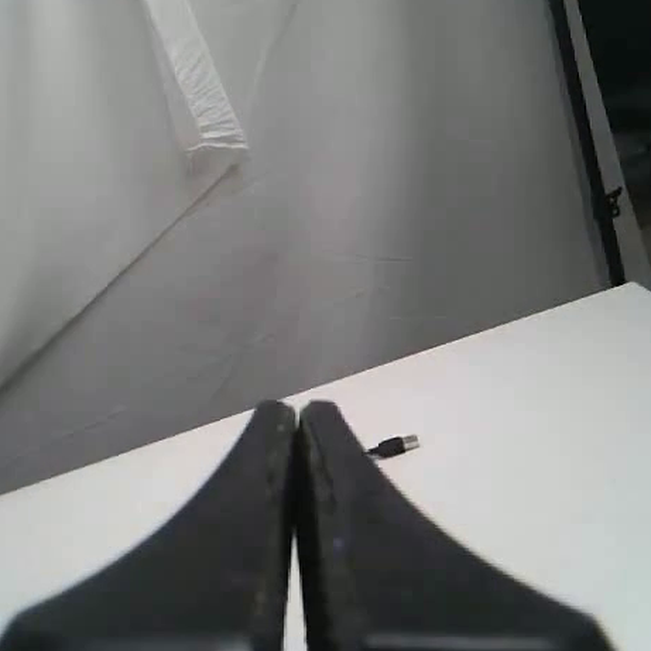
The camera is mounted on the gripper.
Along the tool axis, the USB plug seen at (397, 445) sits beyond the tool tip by 354 millimeters.
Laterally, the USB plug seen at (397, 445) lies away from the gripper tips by 87 millimeters right.
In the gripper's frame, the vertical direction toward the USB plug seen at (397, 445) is down.
